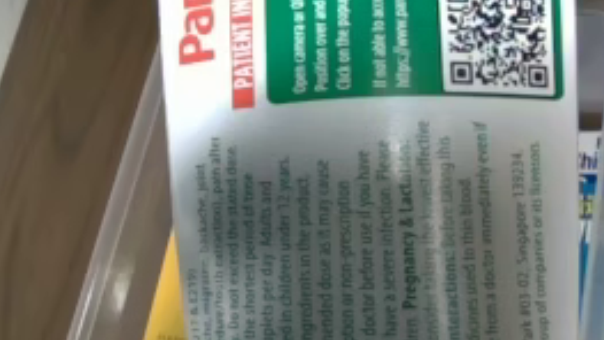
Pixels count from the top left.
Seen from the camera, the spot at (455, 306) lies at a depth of 7.8 centimeters.
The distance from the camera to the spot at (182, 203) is 8.5 centimeters.
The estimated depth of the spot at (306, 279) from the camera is 8.1 centimeters.
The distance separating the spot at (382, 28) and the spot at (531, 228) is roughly 2.7 centimeters.
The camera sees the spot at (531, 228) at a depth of 7.8 centimeters.
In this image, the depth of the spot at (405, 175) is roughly 8.0 centimeters.
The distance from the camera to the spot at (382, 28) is 8.2 centimeters.
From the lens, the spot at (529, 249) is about 7.8 centimeters away.
